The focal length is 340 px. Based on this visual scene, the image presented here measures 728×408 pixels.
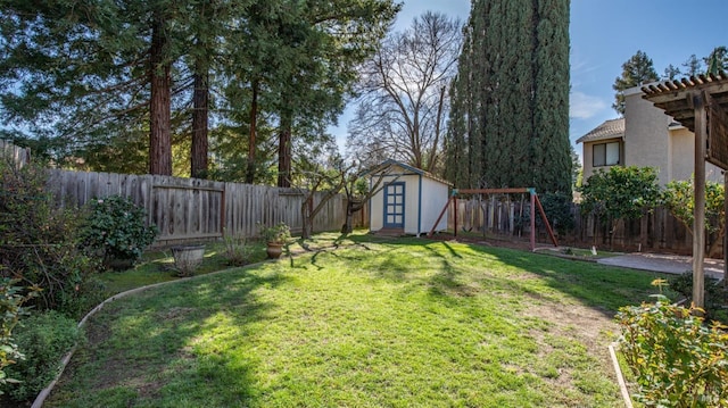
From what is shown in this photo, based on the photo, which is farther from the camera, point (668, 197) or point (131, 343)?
point (668, 197)

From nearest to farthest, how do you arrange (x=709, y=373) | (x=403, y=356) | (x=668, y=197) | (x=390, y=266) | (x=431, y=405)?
(x=709, y=373) → (x=431, y=405) → (x=403, y=356) → (x=390, y=266) → (x=668, y=197)

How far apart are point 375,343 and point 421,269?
3.21 m

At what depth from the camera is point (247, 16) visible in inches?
379

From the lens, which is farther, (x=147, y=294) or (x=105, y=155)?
(x=105, y=155)

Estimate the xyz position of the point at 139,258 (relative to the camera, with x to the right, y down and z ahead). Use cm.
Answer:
(-384, 93, 577)

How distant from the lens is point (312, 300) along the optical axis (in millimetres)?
4273

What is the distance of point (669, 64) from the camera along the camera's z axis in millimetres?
23828

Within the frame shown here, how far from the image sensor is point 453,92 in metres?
18.8

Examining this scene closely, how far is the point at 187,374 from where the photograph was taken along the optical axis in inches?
98.6

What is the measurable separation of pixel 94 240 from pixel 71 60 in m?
5.22

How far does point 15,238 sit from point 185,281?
7.20 feet

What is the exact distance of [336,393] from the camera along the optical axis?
2.30 meters

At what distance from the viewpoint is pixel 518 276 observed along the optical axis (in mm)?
5781

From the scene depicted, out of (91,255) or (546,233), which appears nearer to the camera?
(91,255)

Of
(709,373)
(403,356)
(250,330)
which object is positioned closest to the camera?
(709,373)

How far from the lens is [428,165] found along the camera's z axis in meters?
21.7

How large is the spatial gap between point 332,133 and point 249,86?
4.11m

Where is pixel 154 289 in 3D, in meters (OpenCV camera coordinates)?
(-2.89, 1.17, 4.65)

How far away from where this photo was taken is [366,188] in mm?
17172

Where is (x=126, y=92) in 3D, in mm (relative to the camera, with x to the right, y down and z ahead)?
(-6684, -3142, 9523)

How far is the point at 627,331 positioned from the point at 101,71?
35.7ft

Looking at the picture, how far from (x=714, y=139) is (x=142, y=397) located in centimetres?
616
